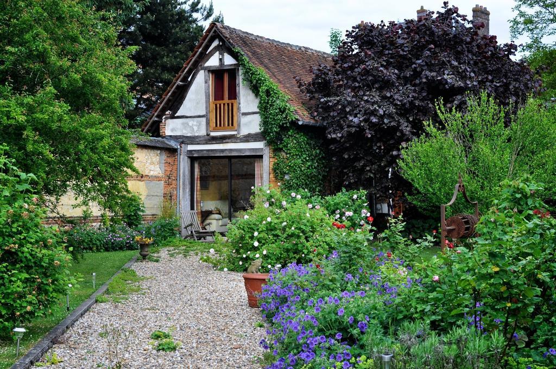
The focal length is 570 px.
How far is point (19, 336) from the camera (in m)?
5.254
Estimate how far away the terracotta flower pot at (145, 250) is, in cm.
1215.6
